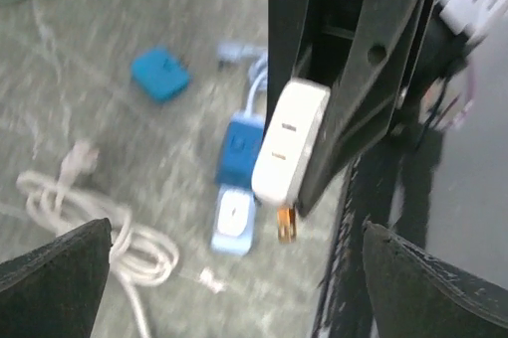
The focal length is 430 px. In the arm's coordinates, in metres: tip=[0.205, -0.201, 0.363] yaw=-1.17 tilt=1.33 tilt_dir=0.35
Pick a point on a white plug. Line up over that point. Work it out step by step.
White plug: pixel (285, 151)
Where the gripper would land: (178, 329)
Error right in the picture ≈ 0.022 m
Error up in the picture ≈ 0.039 m
Picture right, in the arm's axes = (cos(yaw), sin(yaw)) = (cos(-1.17), sin(-1.17)) = (0.390, -0.921)
Picture up, in the arm's axes = (-sin(yaw), cos(yaw)) = (0.921, 0.390)
Move = error right × picture right + error up × picture up = 0.022 × (0.390, -0.921) + 0.039 × (0.921, 0.390) = (0.044, -0.005) m
Goal = tip + move = (0.205, -0.201) + (0.044, -0.005) = (0.249, -0.206) m
Length of the move = √(0.044² + (-0.005)²) = 0.044 m
Lined up before the move (within 0.02 m)? 0.044 ≥ 0.02, so no
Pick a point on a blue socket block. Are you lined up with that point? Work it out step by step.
Blue socket block: pixel (159, 74)
Where the gripper would land: (178, 329)
Error right in the picture ≈ -0.052 m
Error up in the picture ≈ 0.306 m
Picture right, in the arm's axes = (cos(yaw), sin(yaw)) = (cos(-1.17), sin(-1.17)) = (0.390, -0.921)
Picture up, in the arm's axes = (-sin(yaw), cos(yaw)) = (0.921, 0.390)
Move = error right × picture right + error up × picture up = -0.052 × (0.390, -0.921) + 0.306 × (0.921, 0.390) = (0.262, 0.167) m
Goal = tip + move = (0.205, -0.201) + (0.262, 0.167) = (0.467, -0.034) m
Length of the move = √(0.262² + 0.167²) = 0.311 m
Lined up (within 0.02 m)? 0.311 ≥ 0.02, so no
